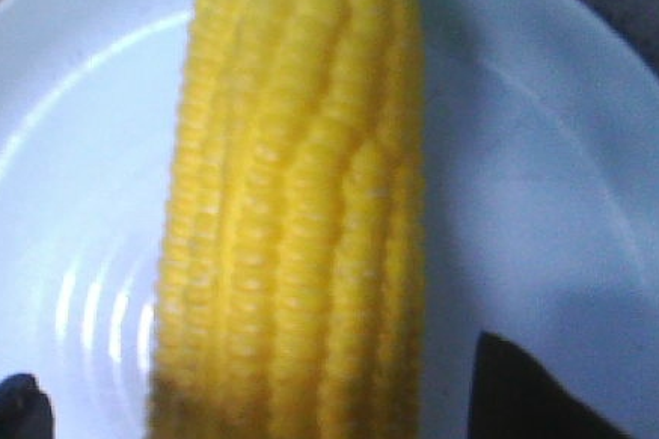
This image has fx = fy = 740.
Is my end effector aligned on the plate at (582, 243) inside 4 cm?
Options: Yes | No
No
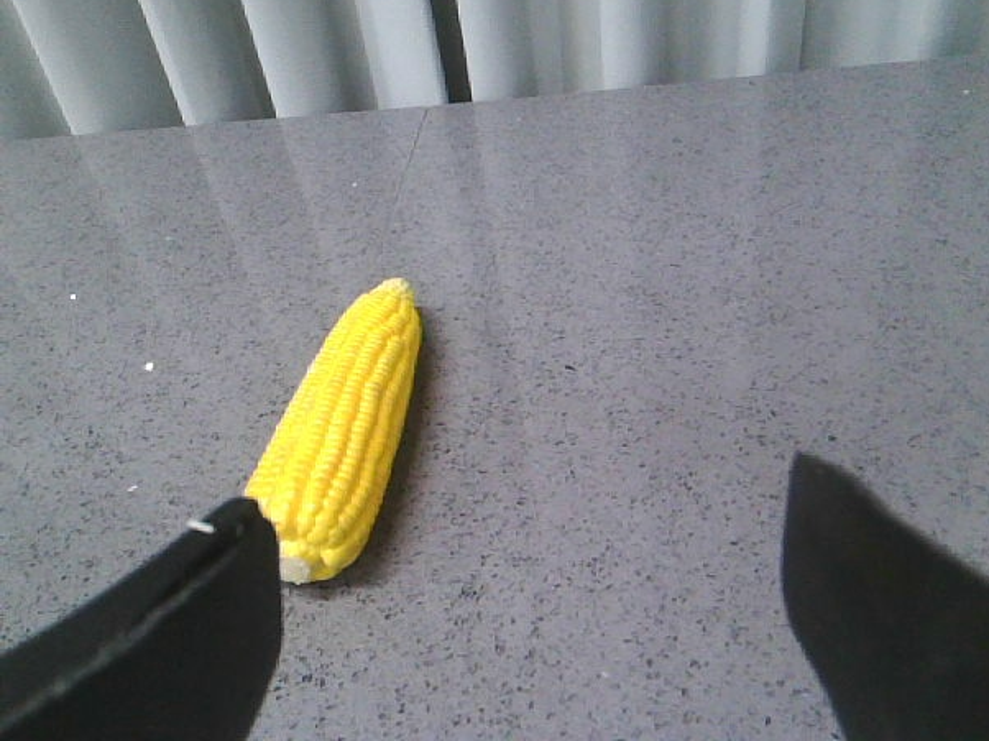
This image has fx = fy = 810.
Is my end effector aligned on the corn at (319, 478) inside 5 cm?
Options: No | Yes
No
